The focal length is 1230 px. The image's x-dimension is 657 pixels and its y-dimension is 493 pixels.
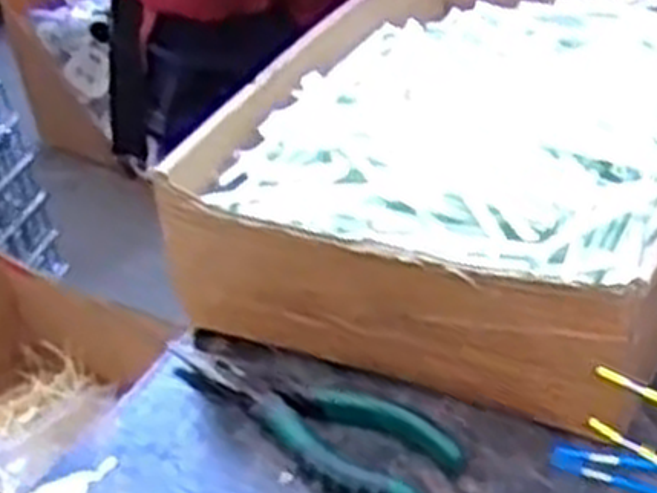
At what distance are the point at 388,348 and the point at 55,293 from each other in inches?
26.16

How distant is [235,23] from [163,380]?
529mm

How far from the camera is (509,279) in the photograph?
1.665 feet

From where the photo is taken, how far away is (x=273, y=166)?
0.62 metres

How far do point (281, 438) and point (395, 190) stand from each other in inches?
4.96

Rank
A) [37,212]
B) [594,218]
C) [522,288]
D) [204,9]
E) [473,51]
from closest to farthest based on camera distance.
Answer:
1. [522,288]
2. [594,218]
3. [473,51]
4. [204,9]
5. [37,212]

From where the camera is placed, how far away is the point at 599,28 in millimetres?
731

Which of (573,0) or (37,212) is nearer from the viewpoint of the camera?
(573,0)

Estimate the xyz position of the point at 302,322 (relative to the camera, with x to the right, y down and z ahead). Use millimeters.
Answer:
(-12, 36, 593)

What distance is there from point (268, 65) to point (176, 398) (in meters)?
0.19

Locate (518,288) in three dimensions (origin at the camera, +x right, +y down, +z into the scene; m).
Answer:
(0.079, 0.017, 0.506)

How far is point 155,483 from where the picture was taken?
1.808 ft

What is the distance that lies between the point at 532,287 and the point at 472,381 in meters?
0.07

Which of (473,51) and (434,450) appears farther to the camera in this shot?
(473,51)

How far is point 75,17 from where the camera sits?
3.695 feet

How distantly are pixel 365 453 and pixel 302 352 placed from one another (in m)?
0.07

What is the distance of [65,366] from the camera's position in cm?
119.9

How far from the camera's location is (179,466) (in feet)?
1.83

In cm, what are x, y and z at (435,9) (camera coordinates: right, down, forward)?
(6.6, -14.4, 75.7)

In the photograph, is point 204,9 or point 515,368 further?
point 204,9

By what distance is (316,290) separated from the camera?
57.3 centimetres

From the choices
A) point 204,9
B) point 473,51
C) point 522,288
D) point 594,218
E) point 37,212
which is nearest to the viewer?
point 522,288

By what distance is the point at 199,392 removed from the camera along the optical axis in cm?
59.0
